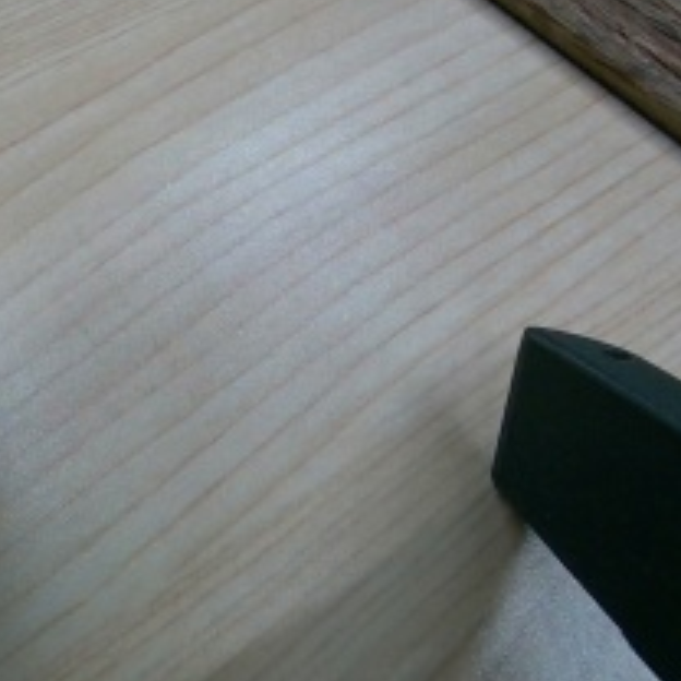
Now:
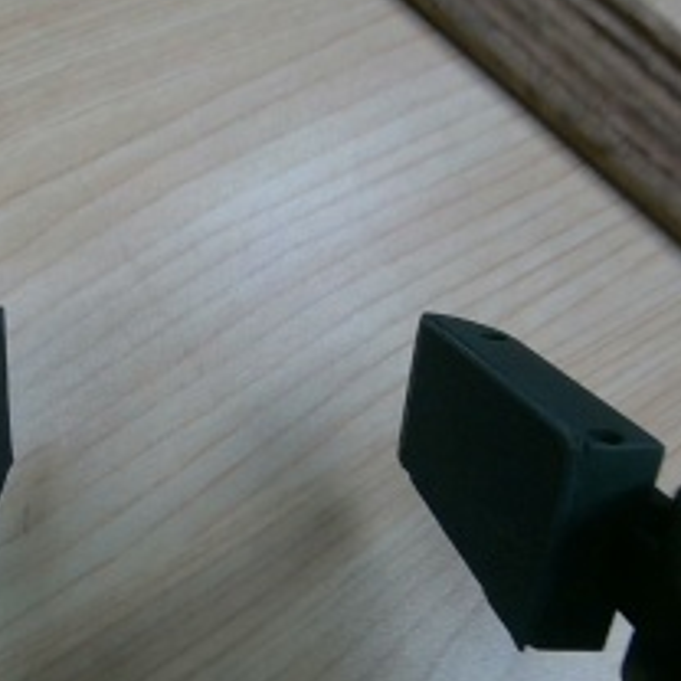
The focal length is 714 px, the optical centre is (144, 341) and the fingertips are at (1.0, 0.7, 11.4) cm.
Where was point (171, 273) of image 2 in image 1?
[134, 256]
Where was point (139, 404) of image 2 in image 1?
[104, 413]
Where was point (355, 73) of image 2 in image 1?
[335, 10]
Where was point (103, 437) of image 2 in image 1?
[63, 455]
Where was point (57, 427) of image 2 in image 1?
[9, 448]
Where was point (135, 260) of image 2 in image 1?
[91, 244]
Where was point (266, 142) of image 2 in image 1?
[238, 96]
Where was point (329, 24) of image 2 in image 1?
out of view
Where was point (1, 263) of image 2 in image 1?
out of view
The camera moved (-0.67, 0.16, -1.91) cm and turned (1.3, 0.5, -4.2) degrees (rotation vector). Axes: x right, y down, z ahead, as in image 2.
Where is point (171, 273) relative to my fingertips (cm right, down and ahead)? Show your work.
In image 1: (134, 256)
Lens distortion: small
Corrected for the turn = (134, 256) rotated by (-1.3, -0.5, 4.2) degrees = (133, 272)
Disparity in x = 133 - 171 = -38 px
Pixels from centre = 133 - 144 = -11 px
Depth = (focal length * move right - pixels from centre * move ahead) / disparity = (714 * (-0.67) - (-11) * (-1.91)) / (-38) = (-478.38 - 21.01) / (-38) = -499.39 / (-38) = 13.1 cm
Right of the camera = (x - centre x) * depth / focal length = (171 - 144) * 13.1 / 714 = 0.5 cm
Down from the camera = (y - centre y) * depth / focal length = (273 - 341) * 13.1 / 714 = -1.2 cm
From the fingertips = (right, down, depth) - fingertips = (0.5, -1.2, 13.1) - (1.0, 0.7, 11.4) = (-0.5, -1.9, 1.7) cm
Between the fingers? no
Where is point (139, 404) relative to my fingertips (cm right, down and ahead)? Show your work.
In image 1: (104, 413)
Lens distortion: small
Corrected for the turn = (104, 413) rotated by (-1.3, -0.5, 4.2) degrees = (92, 426)
Disparity in x = 92 - 139 = -47 px
Pixels from centre = 92 - 144 = -52 px
Depth = (focal length * move right - pixels from centre * move ahead) / disparity = (714 * (-0.67) - (-52) * (-1.91)) / (-47) = (-478.38 - 99.32) / (-47) = -577.7 / (-47) = 12.3 cm
Right of the camera = (x - centre x) * depth / focal length = (139 - 144) * 12.3 / 714 = -0.1 cm
Down from the camera = (y - centre y) * depth / focal length = (404 - 341) * 12.3 / 714 = 1.1 cm
From the fingertips = (right, down, depth) - fingertips = (-0.1, 1.1, 12.3) - (1.0, 0.7, 11.4) = (-1.1, 0.4, 0.9) cm
Between the fingers? maybe
